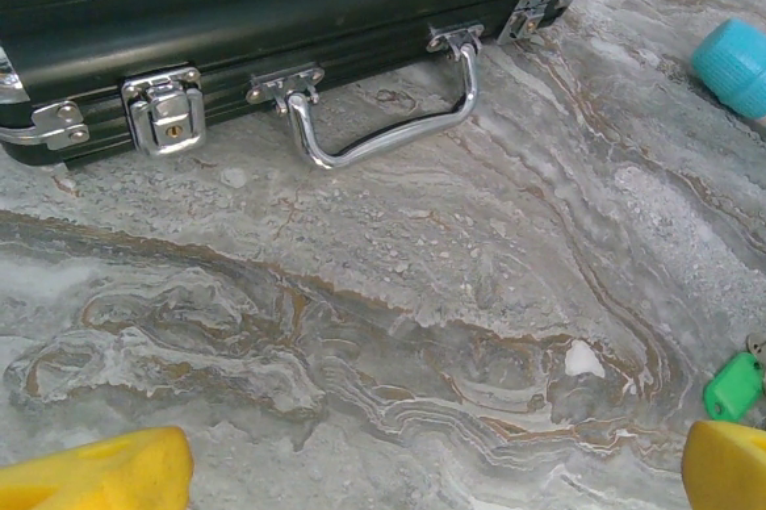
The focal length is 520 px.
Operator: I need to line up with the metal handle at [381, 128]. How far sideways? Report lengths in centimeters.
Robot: 2.6 cm to the left
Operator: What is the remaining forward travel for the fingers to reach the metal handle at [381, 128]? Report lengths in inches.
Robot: 7.6 in
